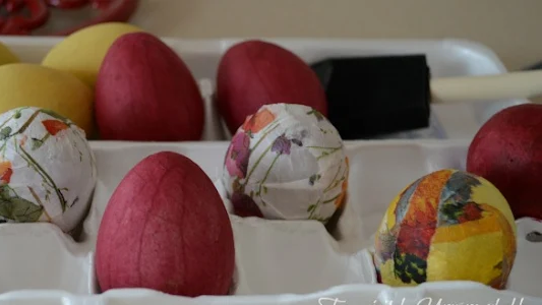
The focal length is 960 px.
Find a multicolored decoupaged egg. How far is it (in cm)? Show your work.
Pixel: (446, 233)
Edge pixels: (375, 243), (515, 224)
Size in pixels = √((515 - 375)² + (243 - 224)²) = 141 px
Real size ≈ 4.4 cm
Distance from the camera = focal length · real size / size in pixels = 960 · 4.4 / 141 = 30.0 cm
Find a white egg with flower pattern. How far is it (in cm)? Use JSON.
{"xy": [31, 170], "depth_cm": 32.3}
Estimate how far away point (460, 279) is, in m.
0.303
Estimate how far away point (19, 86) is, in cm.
36.9
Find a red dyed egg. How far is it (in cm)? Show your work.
Pixel: (166, 231)
Edge pixels: (140, 162), (190, 296)
Size in pixels = √((190 - 140)² + (296 - 162)²) = 143 px
Real size ≈ 4.5 cm
Distance from the camera = focal length · real size / size in pixels = 960 · 4.5 / 143 = 30.2 cm
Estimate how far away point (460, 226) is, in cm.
29.8
